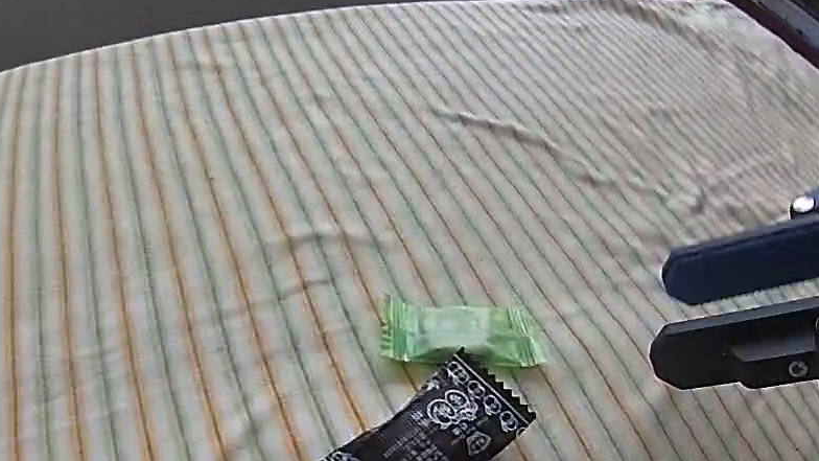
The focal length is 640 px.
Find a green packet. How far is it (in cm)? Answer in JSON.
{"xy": [425, 335], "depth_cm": 18.7}
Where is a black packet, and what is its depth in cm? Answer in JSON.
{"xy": [460, 415], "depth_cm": 15.9}
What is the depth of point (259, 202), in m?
0.223
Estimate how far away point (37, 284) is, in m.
0.194
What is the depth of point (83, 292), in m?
0.193
